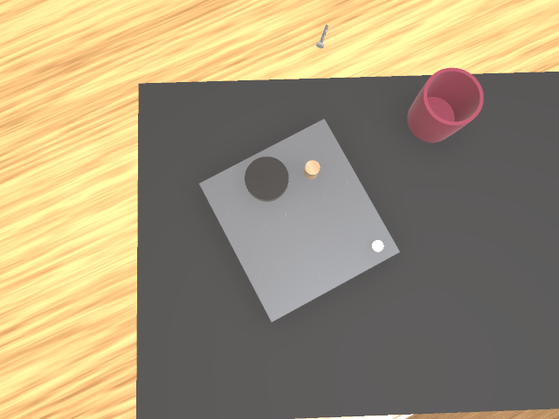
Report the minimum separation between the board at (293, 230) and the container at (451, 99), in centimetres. 8.5 cm
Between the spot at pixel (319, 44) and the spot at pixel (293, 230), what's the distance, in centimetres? 22.4 cm
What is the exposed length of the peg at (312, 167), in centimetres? 2.4 cm
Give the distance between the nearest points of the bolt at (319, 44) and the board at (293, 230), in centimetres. 9.2 cm
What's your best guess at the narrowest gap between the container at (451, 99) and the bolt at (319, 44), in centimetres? 12.4 cm
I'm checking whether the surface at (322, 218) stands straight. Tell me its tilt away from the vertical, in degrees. 90 degrees
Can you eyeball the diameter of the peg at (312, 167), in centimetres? 1.6 cm
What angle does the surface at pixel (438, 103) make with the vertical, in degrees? 89 degrees
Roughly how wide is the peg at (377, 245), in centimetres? 1.3 cm
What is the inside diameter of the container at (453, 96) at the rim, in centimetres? 5.4 cm
